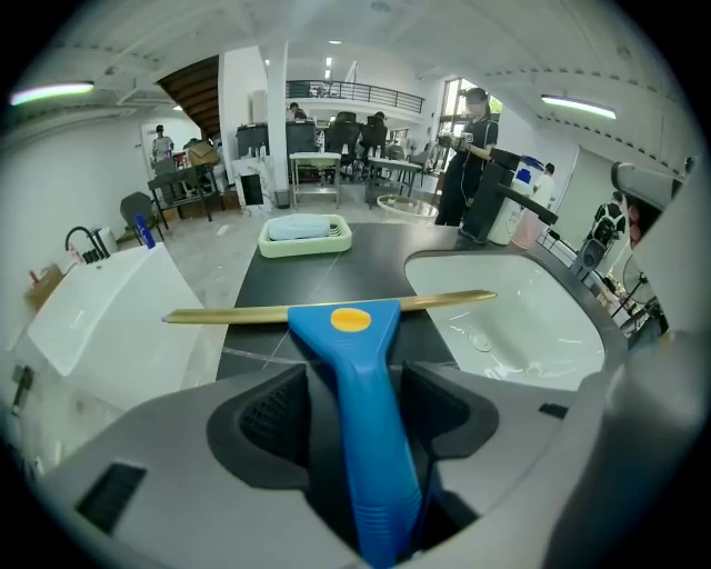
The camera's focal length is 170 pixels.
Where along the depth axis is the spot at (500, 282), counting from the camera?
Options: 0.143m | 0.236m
0.236m

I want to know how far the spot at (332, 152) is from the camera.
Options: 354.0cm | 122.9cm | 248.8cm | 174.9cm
248.8cm

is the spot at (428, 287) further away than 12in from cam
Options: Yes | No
No

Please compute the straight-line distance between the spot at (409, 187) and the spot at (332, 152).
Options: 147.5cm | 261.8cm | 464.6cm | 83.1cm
147.5cm

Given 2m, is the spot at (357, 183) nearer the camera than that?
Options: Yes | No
No

